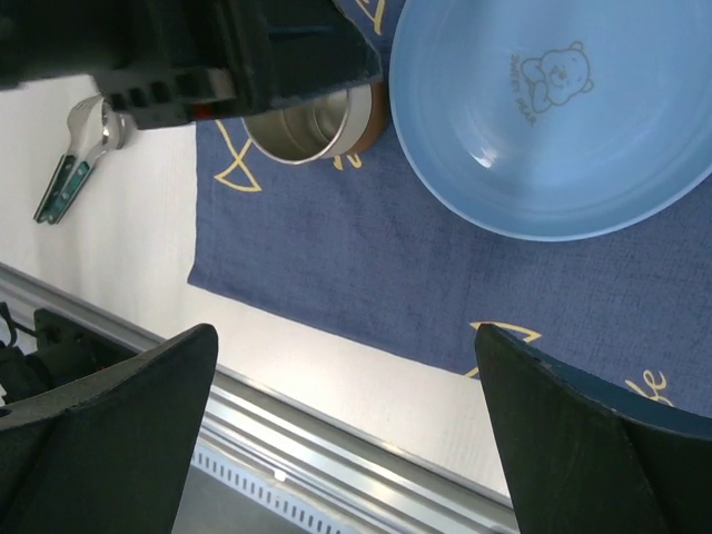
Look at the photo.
The light blue plate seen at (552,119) is located 21.1 centimeters from the end effector's fingertips.
Distance from the claw tips to the dark blue cloth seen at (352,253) is estimated at 21.4 centimeters.
The lateral shift required before the jaws line up with the spoon seen at (115,132) is 23.2 centimeters left.
